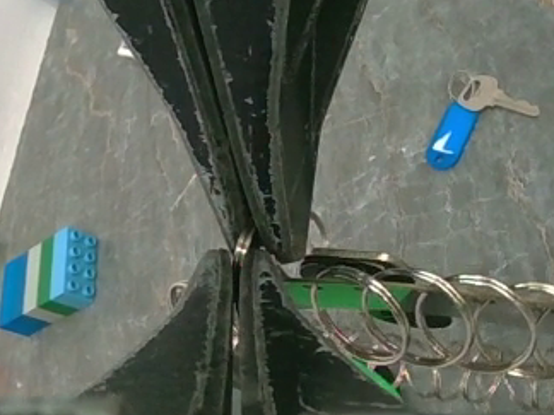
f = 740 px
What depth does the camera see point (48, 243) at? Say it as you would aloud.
sixty-five centimetres
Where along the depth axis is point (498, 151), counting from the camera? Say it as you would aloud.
forty-three centimetres
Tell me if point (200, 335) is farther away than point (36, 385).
no
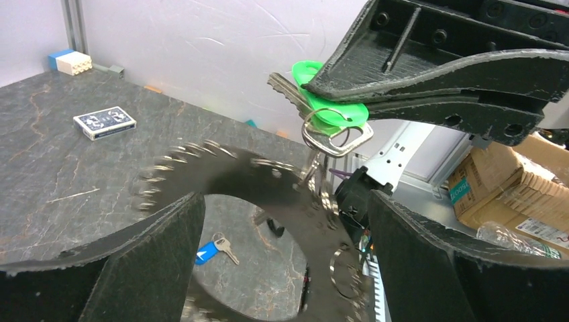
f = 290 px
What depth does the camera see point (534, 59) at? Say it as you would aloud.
twelve centimetres
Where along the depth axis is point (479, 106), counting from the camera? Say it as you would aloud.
fourteen centimetres
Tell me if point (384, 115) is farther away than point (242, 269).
no
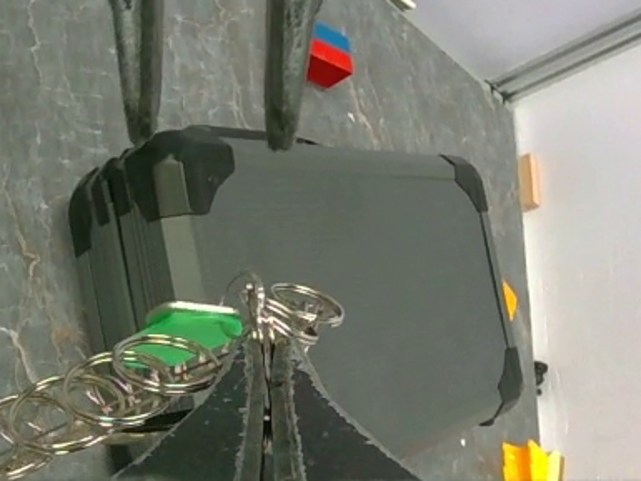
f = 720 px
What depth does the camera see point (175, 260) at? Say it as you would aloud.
thirty-six centimetres
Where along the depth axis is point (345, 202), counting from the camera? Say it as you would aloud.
forty-six centimetres
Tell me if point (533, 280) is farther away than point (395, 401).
yes
